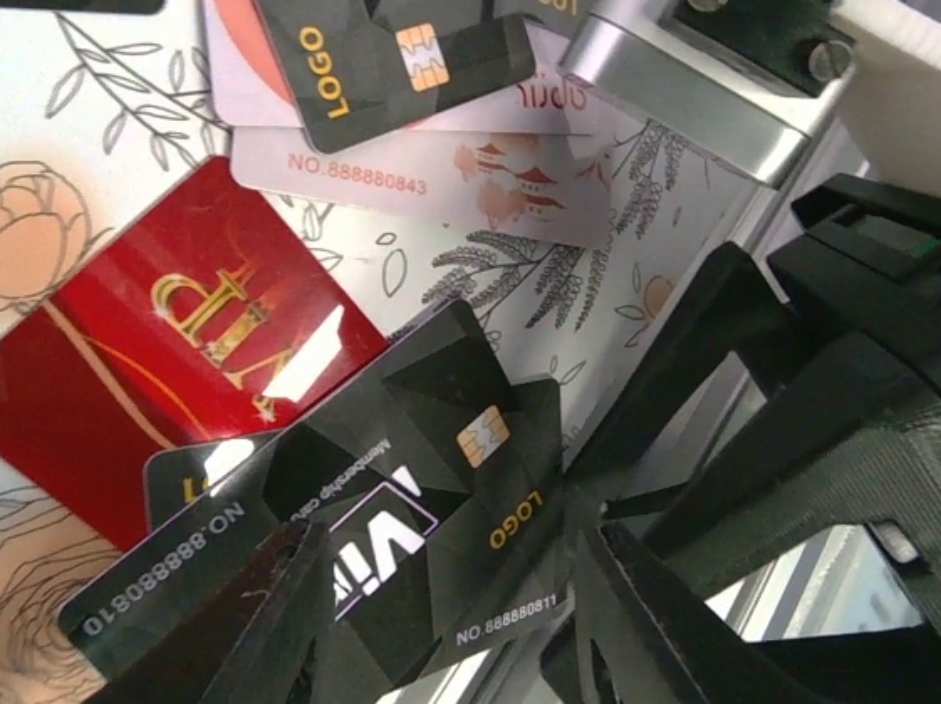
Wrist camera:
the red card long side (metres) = 0.053
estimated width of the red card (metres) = 0.033
